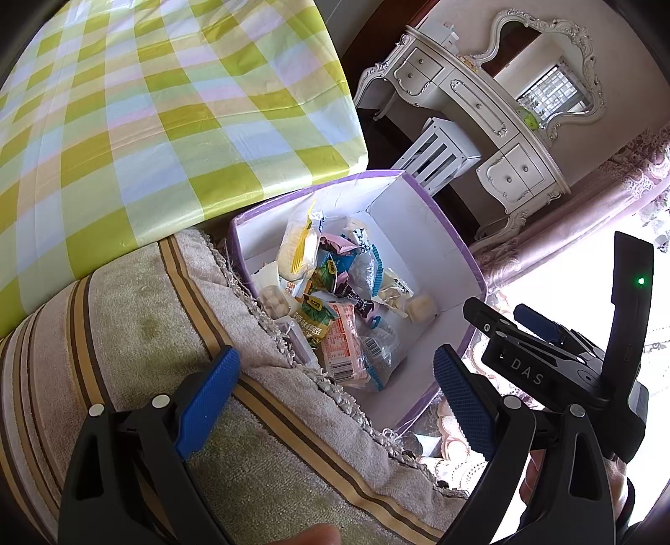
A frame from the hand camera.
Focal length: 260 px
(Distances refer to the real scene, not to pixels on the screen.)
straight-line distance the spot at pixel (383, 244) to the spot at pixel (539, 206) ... 104.6 centimeters.
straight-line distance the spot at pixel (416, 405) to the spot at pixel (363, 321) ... 15.1 centimeters.
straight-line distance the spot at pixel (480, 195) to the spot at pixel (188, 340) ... 183.2 centimeters.
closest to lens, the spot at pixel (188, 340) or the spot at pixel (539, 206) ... The spot at pixel (188, 340).
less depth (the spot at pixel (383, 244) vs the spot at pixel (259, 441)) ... The spot at pixel (259, 441).
